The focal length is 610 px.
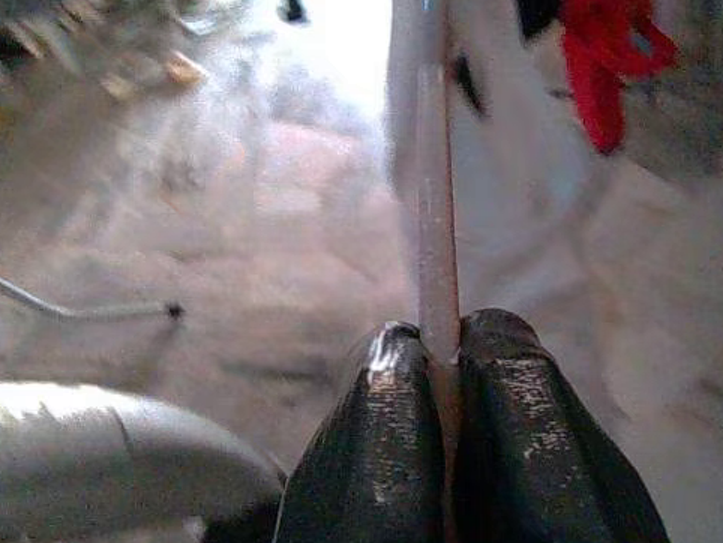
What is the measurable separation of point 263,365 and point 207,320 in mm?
181

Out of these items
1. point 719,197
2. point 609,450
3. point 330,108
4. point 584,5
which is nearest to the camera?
point 609,450

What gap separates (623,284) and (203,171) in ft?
3.380

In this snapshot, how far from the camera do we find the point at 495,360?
72 mm

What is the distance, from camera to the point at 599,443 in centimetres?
6.1

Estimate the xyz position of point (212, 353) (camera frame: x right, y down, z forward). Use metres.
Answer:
(-0.269, 0.149, 1.111)

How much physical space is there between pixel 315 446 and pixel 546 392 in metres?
0.026

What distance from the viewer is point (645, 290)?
0.911 meters

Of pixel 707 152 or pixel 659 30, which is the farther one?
pixel 707 152

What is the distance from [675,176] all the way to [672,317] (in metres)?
0.286

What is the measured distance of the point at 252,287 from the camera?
1196mm

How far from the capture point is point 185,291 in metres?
1.245

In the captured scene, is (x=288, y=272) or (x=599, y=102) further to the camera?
(x=288, y=272)

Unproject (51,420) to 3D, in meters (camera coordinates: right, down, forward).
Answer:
(-0.175, 0.085, 0.350)

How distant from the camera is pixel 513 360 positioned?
71 millimetres

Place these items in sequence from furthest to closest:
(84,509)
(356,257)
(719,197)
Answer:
(356,257) > (719,197) > (84,509)

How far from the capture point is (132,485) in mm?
384

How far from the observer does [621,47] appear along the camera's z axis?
0.788 metres

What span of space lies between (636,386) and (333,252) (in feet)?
1.981

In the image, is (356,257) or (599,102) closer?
(599,102)

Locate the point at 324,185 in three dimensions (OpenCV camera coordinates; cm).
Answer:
(-8.0, -19.0, 135.1)

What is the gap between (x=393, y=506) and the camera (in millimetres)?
56

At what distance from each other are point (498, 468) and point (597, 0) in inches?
30.79
